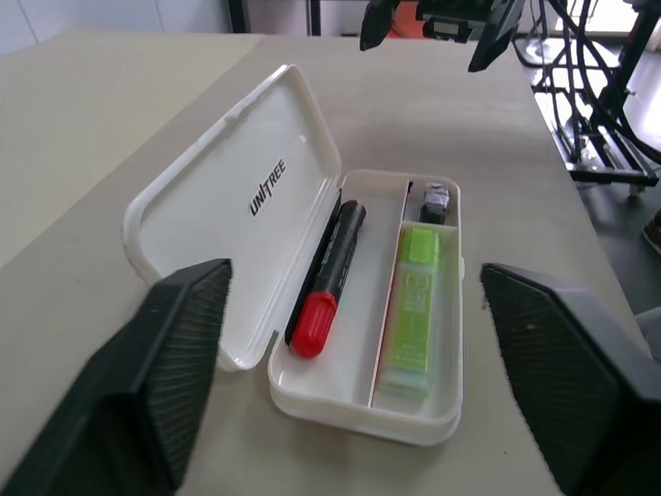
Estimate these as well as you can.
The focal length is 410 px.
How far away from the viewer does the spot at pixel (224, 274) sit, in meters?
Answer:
0.099 meters.
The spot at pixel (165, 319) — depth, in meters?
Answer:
0.068 meters.
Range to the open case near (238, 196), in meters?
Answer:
0.205 meters.
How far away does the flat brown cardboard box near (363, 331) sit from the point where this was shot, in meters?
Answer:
I don't see any flat brown cardboard box in this image.
